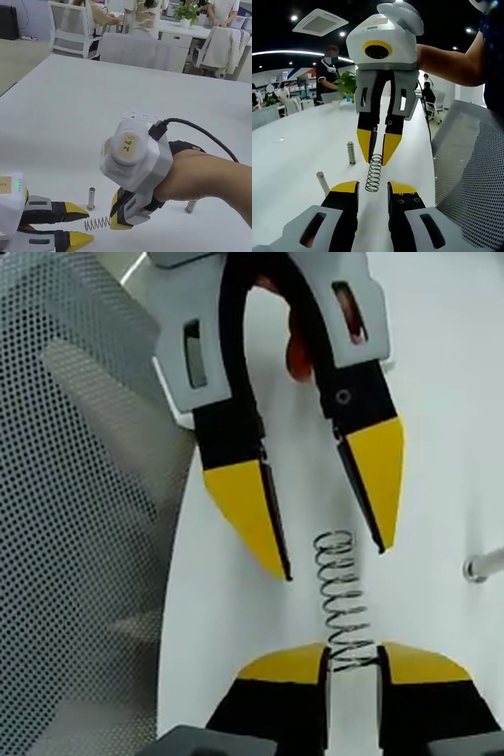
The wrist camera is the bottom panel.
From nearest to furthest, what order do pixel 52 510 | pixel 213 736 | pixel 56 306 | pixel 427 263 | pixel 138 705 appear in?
pixel 213 736 → pixel 56 306 → pixel 52 510 → pixel 138 705 → pixel 427 263

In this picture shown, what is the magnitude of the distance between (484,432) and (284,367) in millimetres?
151

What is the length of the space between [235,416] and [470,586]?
161 millimetres

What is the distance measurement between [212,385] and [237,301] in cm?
4.0

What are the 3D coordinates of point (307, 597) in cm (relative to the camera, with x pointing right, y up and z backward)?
(3.0, -5.2, -19.9)

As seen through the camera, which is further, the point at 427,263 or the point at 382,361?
the point at 427,263

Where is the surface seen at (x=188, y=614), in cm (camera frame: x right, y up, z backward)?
(-4.0, -6.6, -21.2)

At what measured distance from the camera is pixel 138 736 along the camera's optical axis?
8.70 inches

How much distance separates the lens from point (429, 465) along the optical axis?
207mm

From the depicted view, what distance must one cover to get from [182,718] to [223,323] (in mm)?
207

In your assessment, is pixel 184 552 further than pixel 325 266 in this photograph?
Yes

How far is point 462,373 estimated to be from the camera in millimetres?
224

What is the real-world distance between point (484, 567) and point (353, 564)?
0.239ft

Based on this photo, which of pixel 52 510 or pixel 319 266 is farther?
pixel 52 510

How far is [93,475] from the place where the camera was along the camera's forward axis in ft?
0.756

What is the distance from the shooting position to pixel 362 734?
16.6 centimetres

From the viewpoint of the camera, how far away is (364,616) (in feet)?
0.618

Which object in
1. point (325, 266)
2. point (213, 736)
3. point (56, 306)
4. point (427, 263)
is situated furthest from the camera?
point (427, 263)

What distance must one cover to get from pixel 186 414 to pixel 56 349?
0.404 ft

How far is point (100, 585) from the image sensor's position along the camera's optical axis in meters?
0.237

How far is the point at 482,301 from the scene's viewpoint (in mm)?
244

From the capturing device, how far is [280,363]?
0.844 ft

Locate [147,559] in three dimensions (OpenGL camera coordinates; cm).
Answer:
(-8.4, -4.3, -27.7)
